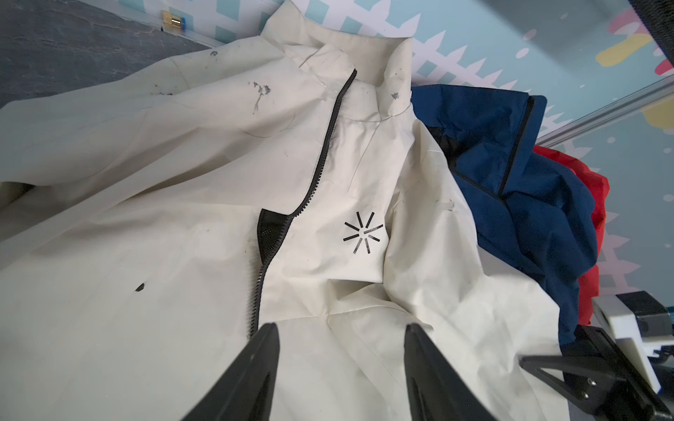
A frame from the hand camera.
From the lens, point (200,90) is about 21.9cm away.
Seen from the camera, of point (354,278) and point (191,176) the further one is point (354,278).
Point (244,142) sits 25.0cm from the camera.
